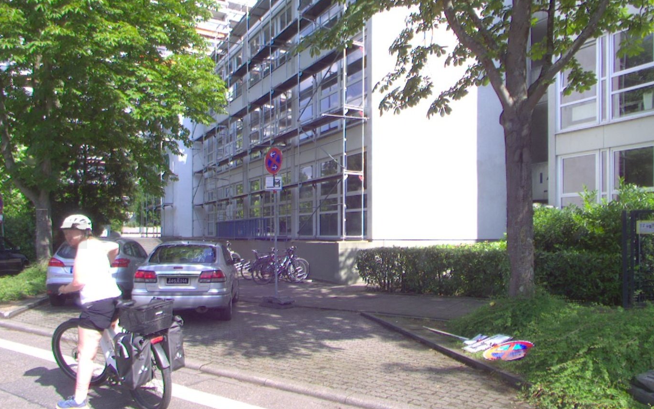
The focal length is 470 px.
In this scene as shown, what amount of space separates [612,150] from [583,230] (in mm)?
6524

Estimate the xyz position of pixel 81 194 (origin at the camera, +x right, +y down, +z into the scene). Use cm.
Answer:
(-1001, -37, 1915)

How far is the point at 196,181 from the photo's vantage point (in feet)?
101

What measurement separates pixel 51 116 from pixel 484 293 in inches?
495

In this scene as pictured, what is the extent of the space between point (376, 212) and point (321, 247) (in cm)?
212

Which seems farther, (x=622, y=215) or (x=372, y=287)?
(x=372, y=287)

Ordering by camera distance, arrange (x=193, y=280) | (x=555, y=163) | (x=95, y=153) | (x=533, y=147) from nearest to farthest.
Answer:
1. (x=533, y=147)
2. (x=193, y=280)
3. (x=555, y=163)
4. (x=95, y=153)

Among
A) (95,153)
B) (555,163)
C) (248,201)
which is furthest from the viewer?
(248,201)

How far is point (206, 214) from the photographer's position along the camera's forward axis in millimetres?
30930

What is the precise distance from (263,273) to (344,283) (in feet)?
8.39

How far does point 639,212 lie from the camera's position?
30.7ft

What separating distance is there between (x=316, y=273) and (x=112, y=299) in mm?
11730

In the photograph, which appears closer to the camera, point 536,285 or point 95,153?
point 536,285

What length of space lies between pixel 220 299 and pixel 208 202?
21.1m

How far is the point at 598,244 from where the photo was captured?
10.3 m

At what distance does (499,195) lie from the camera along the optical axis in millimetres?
18286

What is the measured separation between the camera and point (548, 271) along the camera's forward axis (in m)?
10.1

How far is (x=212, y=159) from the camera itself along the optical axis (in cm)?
3137

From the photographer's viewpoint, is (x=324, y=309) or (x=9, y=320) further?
(x=324, y=309)

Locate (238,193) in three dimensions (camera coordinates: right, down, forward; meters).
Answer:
(-4.97, -0.59, 26.39)

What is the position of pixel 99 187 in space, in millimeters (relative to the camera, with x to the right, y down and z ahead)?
(-9760, -691, 20214)

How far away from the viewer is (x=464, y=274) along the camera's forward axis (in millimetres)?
11124

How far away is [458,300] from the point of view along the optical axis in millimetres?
10917
